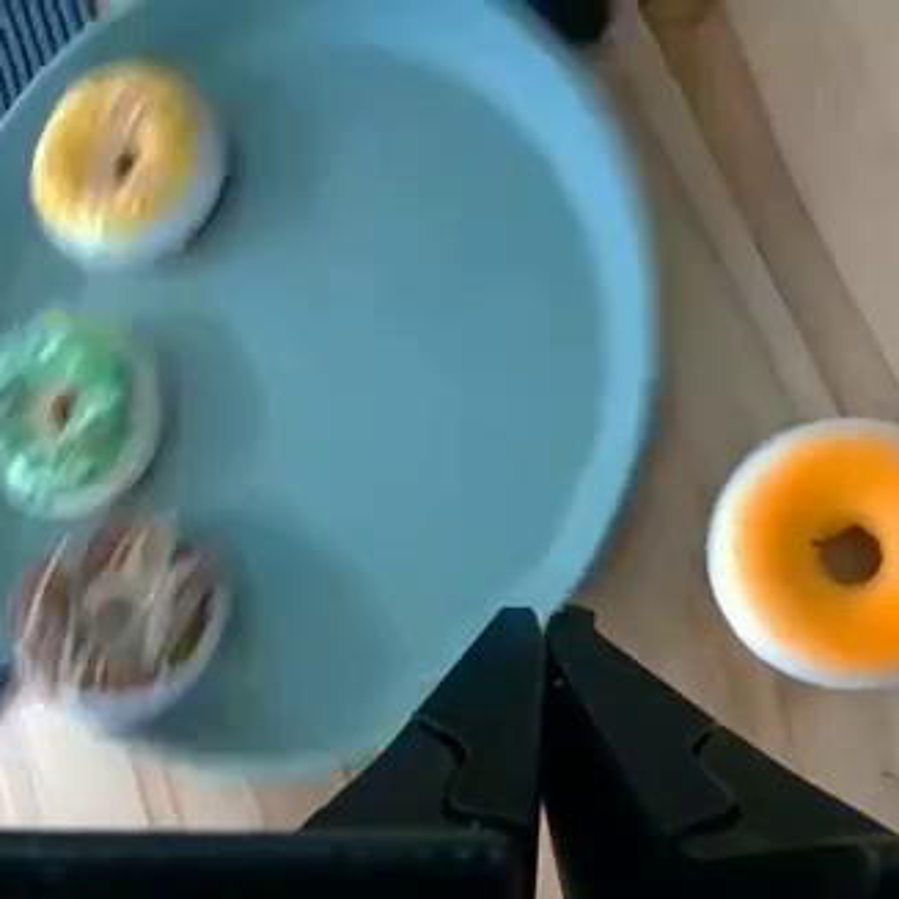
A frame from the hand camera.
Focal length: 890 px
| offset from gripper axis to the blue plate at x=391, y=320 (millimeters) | left 29, up 24 |
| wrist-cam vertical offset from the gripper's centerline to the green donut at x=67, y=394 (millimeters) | up 6 |
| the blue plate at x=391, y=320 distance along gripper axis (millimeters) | 115 |
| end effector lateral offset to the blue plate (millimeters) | left 29 |
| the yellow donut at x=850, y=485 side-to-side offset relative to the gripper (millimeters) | right 58 |
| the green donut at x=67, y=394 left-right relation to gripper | left |
